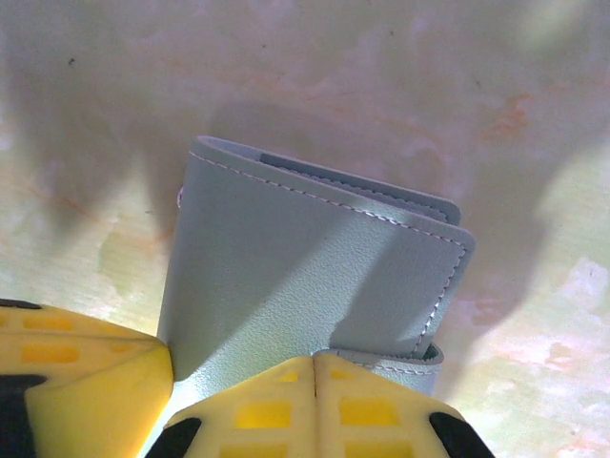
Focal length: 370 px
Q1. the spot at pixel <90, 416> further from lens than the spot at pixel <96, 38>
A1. no

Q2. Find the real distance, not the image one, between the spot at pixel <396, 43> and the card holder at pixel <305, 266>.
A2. 6.2 centimeters

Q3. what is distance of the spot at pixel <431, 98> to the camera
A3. 9.9 centimeters

